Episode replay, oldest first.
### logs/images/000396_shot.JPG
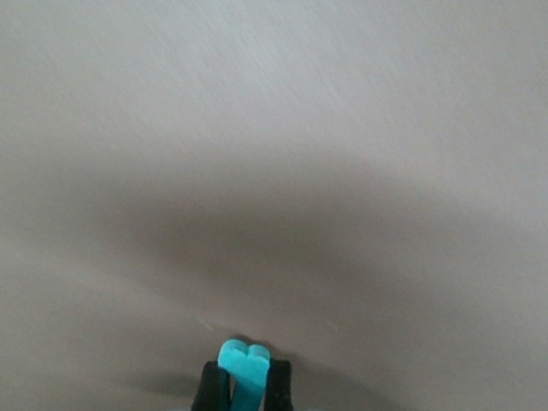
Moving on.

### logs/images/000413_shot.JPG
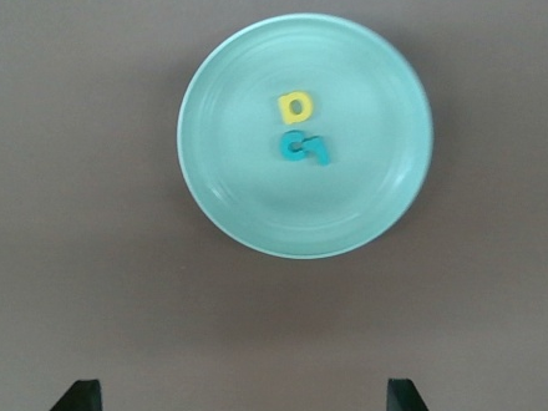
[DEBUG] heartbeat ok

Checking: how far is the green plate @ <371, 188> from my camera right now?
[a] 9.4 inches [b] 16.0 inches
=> b
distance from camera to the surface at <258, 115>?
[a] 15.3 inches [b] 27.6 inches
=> a
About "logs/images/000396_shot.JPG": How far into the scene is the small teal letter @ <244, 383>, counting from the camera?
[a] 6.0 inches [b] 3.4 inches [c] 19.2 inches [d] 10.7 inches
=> a
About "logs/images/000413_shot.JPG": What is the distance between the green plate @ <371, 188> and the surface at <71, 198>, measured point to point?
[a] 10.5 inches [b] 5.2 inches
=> a
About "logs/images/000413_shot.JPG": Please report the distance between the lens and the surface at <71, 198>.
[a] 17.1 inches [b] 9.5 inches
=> a
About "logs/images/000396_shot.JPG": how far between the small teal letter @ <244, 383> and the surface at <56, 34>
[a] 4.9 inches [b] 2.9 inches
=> a
